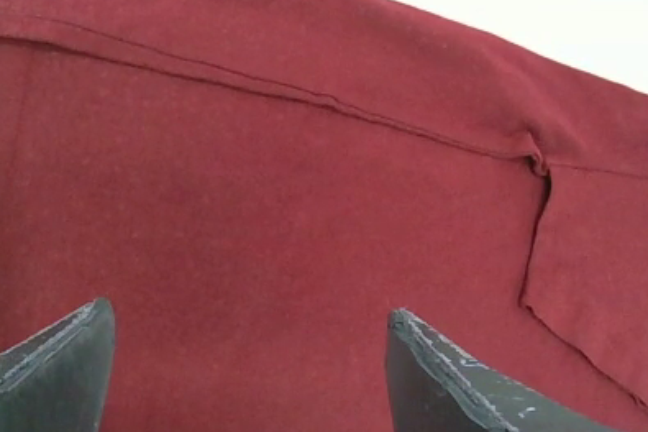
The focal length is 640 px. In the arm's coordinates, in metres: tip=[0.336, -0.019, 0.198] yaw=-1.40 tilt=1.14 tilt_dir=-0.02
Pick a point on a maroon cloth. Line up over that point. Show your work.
Maroon cloth: pixel (233, 143)
Where the gripper would land: (120, 355)
Offset right in the picture ≈ 0.054 m
Offset up in the picture ≈ 0.118 m
Picture right, in the arm's axes = (cos(yaw), sin(yaw)) = (cos(-1.40), sin(-1.40)) = (0.170, -0.985)
Picture up, in the arm's axes = (-sin(yaw), cos(yaw)) = (0.985, 0.170)
Move = offset right · picture right + offset up · picture up = 0.054 · (0.170, -0.985) + 0.118 · (0.985, 0.170) = (0.125, -0.033) m
Goal = tip + move = (0.336, -0.019) + (0.125, -0.033) = (0.461, -0.052) m
Length of the move = √(0.125² + (-0.033)²) = 0.129 m
Lined up before moving (within 0.02 m)? 0.129 ≥ 0.02, so no
